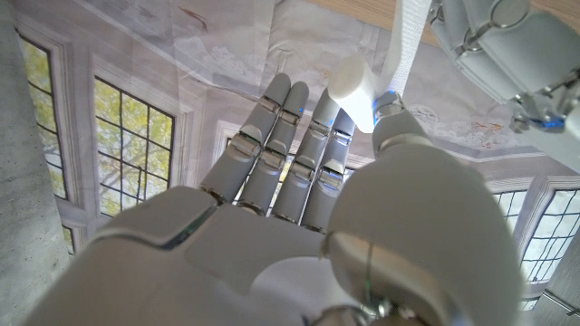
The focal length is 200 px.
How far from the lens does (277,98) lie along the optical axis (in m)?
0.13

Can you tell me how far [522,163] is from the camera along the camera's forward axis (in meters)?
0.60

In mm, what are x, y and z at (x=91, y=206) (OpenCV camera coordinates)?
(-496, 82, 495)

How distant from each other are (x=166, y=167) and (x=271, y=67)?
32.0 centimetres

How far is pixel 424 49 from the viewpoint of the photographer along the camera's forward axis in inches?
18.73

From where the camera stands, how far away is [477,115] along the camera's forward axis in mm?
539

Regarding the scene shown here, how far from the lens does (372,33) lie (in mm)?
454

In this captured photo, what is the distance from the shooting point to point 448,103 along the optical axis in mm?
512

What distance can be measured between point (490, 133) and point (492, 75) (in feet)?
2.09

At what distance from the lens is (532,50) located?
9.0 centimetres

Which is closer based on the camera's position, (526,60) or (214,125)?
(526,60)

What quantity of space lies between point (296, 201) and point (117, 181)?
55.5 centimetres

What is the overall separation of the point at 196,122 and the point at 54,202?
1.366 feet

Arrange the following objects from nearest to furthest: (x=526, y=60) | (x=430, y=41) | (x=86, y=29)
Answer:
(x=526, y=60) < (x=86, y=29) < (x=430, y=41)

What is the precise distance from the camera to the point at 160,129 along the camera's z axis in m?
0.45

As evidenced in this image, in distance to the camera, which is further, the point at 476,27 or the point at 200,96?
the point at 200,96

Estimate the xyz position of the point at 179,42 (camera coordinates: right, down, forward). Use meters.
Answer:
(-0.228, -0.237, 0.404)

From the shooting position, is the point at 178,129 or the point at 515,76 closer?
the point at 515,76

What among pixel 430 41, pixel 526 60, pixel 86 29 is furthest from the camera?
pixel 430 41

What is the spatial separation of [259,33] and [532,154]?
0.83 m

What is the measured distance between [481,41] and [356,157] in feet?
1.32

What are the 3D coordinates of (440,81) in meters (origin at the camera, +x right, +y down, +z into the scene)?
(0.363, -0.202, 0.496)

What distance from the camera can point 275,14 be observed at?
422 mm
